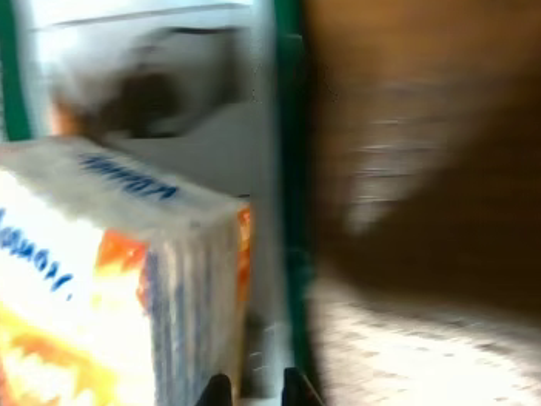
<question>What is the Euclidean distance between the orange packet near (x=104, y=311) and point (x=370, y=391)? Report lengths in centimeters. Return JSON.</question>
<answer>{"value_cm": 6.3}</answer>
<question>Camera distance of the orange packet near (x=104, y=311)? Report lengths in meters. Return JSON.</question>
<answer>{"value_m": 0.084}</answer>
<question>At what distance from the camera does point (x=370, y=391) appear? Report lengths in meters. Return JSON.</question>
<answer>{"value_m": 0.111}</answer>
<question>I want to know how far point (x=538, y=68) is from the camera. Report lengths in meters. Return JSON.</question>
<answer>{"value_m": 0.080}</answer>
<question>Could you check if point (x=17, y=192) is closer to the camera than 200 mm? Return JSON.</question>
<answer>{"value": true}</answer>
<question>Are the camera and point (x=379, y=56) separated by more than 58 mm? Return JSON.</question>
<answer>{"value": true}</answer>
